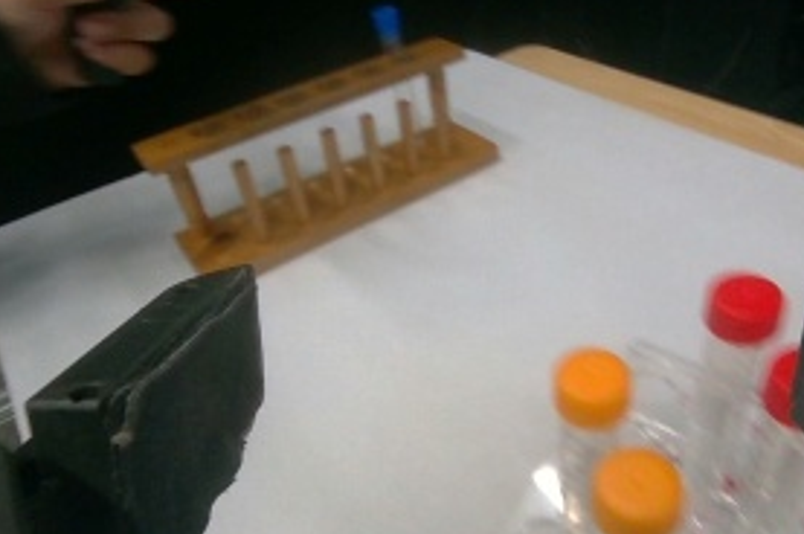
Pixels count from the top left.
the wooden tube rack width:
10.5 cm
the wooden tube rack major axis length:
19.8 cm
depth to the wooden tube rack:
43.5 cm
